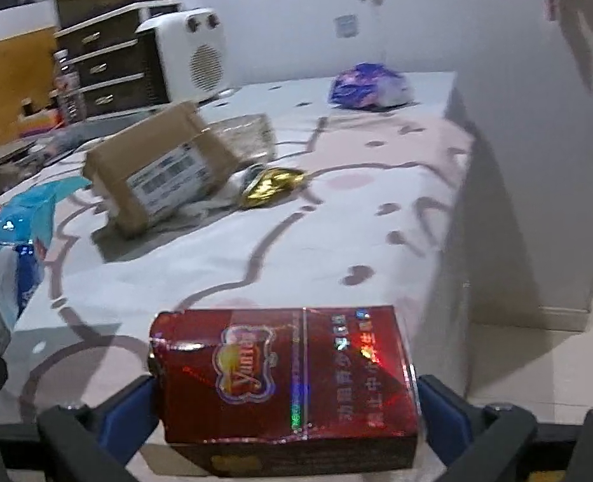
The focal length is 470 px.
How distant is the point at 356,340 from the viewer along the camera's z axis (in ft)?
0.42

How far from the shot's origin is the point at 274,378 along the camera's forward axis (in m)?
0.12

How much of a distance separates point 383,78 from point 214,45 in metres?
0.50

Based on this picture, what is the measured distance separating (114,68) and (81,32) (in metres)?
0.16

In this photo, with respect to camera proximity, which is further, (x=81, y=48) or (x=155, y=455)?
(x=81, y=48)

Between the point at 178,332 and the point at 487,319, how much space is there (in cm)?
137.3

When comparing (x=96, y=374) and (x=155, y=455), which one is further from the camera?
(x=96, y=374)

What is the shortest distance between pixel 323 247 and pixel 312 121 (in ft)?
1.23

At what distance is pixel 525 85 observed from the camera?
100.3 centimetres

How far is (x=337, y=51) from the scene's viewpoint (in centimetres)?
114.5

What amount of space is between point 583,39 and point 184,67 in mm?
929

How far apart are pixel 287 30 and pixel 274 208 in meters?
0.90

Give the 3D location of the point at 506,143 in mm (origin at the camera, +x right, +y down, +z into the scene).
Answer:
(528, -250, 1092)

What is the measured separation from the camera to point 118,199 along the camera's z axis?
39.2cm

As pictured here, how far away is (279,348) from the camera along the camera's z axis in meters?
0.13

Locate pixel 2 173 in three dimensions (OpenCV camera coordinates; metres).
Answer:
(-0.737, -0.180, 1.017)

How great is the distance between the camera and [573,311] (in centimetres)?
121.6

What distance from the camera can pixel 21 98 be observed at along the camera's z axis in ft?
4.31

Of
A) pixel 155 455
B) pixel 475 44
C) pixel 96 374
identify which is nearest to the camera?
pixel 155 455

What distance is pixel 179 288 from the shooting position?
13.24 inches

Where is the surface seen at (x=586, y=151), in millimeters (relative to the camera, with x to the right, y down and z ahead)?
(726, -232, 1012)

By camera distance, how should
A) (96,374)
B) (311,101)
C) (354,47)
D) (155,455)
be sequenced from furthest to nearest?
(354,47)
(311,101)
(96,374)
(155,455)

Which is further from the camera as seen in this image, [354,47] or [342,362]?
[354,47]
